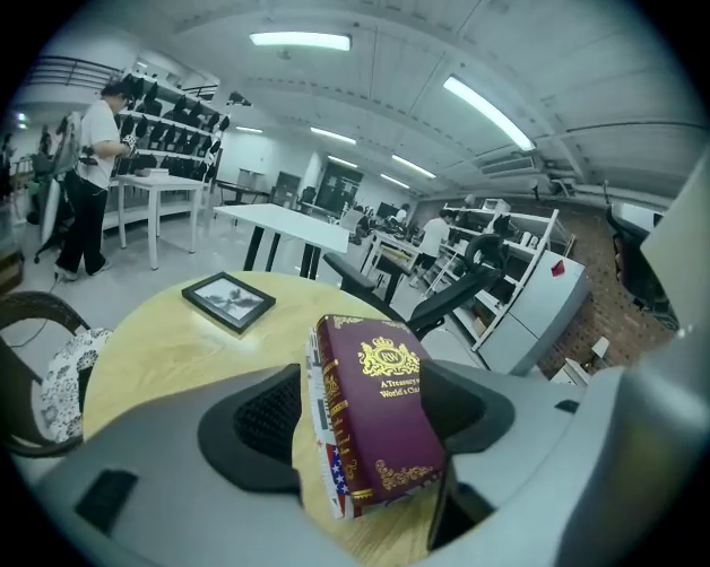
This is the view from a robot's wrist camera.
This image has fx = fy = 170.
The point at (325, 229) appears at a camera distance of 1.099m.
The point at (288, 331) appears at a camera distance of 0.306m.
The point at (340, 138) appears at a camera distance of 3.512m.
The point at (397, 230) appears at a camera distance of 2.171m.
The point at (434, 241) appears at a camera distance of 2.910m.
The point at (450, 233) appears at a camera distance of 3.364m.
